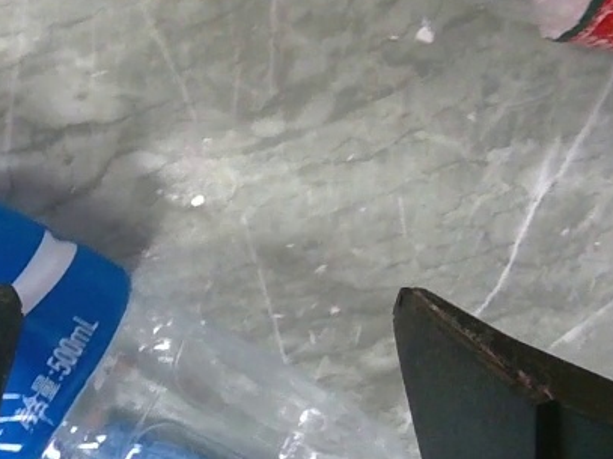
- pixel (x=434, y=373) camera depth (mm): 124
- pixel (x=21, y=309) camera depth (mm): 149
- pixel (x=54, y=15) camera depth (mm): 170
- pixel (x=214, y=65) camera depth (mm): 177
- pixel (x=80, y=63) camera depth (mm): 175
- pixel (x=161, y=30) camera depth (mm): 173
